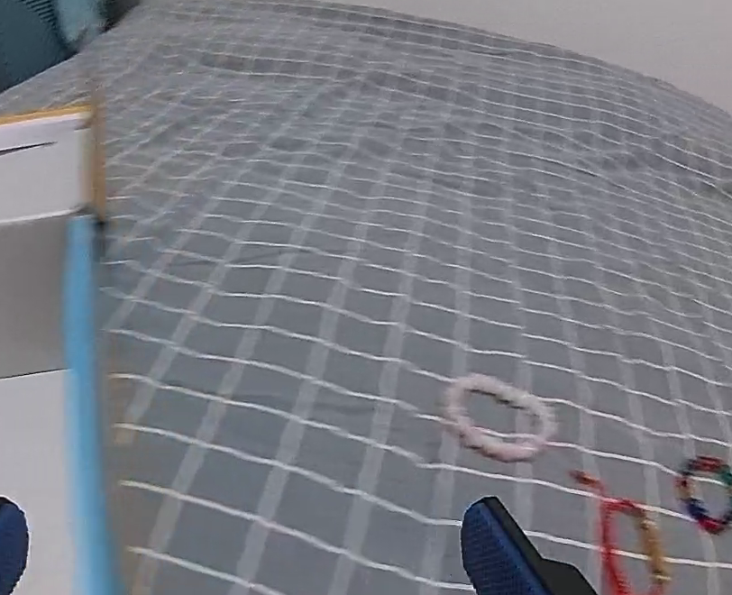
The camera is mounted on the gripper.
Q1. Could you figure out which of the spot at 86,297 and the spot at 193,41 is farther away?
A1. the spot at 193,41

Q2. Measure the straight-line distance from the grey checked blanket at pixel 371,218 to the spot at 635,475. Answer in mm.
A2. 342 millimeters

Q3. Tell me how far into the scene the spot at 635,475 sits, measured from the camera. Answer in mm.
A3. 336 millimeters

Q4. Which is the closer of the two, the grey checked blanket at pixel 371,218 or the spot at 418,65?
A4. the grey checked blanket at pixel 371,218

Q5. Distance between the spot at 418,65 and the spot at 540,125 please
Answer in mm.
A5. 241 millimeters

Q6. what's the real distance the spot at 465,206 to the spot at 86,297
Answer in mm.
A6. 464 millimeters

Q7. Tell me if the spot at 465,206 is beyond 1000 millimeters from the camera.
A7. no

